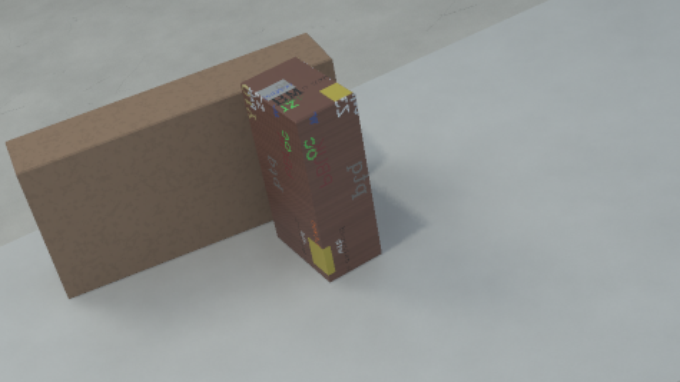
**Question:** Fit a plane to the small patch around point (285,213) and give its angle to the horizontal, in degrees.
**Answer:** 90

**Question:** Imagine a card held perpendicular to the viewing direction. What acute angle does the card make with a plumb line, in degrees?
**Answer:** 35

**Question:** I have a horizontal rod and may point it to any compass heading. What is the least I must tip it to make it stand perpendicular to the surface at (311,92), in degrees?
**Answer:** 90

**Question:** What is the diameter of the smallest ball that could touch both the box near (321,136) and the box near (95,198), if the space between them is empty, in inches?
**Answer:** 0.4

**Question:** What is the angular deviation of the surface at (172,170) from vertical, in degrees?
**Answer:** 0

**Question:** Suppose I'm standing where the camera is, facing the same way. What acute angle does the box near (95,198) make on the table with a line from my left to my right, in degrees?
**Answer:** 23

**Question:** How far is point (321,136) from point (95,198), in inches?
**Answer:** 5.1

